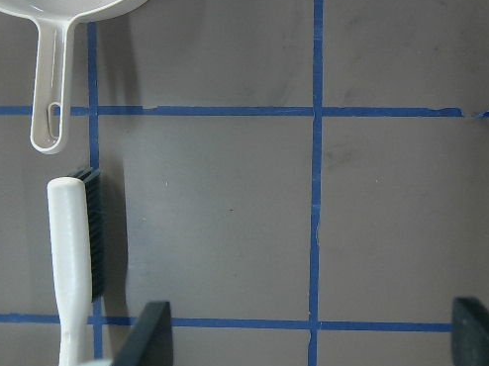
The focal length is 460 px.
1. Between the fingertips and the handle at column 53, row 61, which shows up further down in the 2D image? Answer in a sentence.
In the 2D image, the fingertips appear further down.
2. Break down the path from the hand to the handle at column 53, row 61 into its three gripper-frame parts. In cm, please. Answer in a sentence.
The displacement from the fingertips to the handle at column 53, row 61 in the end-effector frame is 22.2 cm to the left, 11.0 cm up and 28.4 cm forward.
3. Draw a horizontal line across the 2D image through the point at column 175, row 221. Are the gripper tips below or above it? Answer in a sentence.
In the 2D image, the gripper tips are below the point at column 175, row 221.
